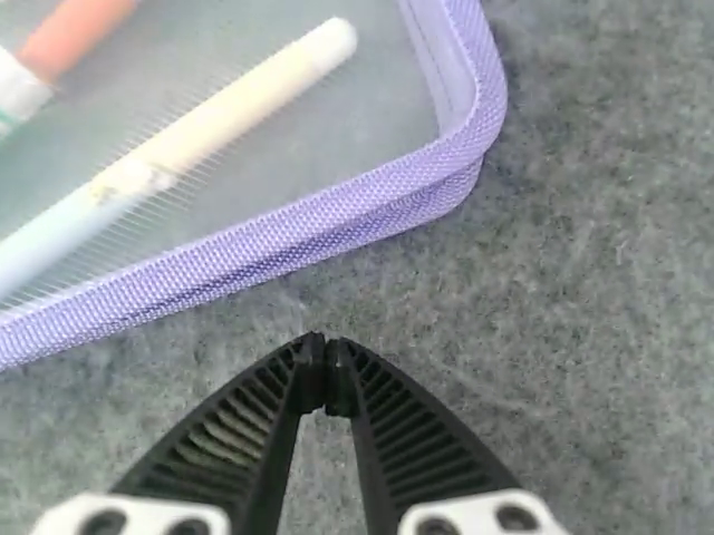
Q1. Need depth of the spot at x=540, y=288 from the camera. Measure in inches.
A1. The spot at x=540, y=288 sits about 6.2 inches away.

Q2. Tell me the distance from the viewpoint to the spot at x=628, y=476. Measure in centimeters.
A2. The spot at x=628, y=476 sits about 15.0 centimeters away.

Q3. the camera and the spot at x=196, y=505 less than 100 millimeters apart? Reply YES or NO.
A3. YES

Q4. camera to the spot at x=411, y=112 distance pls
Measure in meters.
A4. Somewhere near 0.165 meters.

